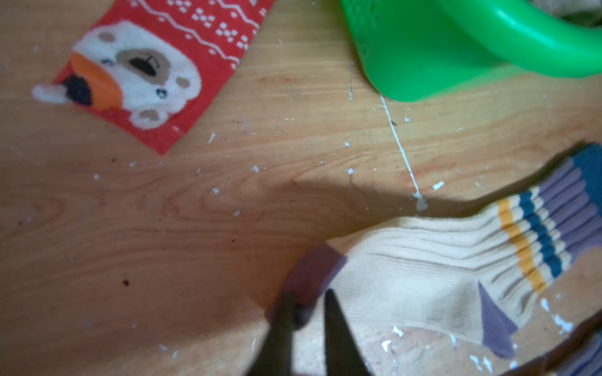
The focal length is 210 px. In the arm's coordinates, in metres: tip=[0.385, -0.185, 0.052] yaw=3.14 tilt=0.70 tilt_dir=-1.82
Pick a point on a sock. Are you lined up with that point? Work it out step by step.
Sock: at (456, 277)
Where the gripper would land if lowered vertically: (303, 299)
Offset right in the image ≈ 0.111 m
Offset up in the image ≈ -0.002 m
Image right, in the arm's axes = (cos(yaw), sin(yaw)) = (cos(3.14), sin(3.14)) = (-1.000, 0.002)
Image up, in the arm's axes = (-sin(yaw), cos(yaw)) = (-0.002, -1.000)
Move = offset right × image right + offset up × image up = 0.111 × (-1.000, 0.002) + (-0.002) × (-0.002, -1.000) = (-0.111, 0.002) m
Goal = tip + move = (0.385, -0.185) + (-0.111, 0.002) = (0.274, -0.183) m
Length of the move = √((-0.111)² + 0.002²) = 0.111 m
Lined up (within 0.02 m)? 0.111 ≥ 0.02, so no
